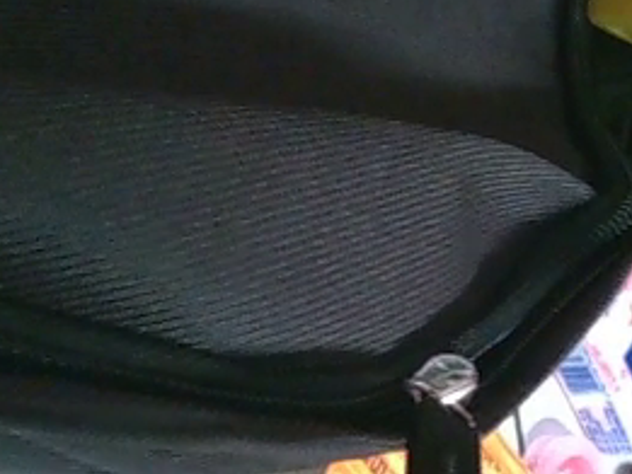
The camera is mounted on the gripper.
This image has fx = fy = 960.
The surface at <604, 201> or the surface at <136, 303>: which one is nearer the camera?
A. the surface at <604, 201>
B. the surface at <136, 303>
B

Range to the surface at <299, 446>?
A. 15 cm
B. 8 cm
A

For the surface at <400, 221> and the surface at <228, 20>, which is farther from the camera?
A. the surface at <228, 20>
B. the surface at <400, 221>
A

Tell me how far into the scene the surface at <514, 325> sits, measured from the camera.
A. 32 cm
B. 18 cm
B

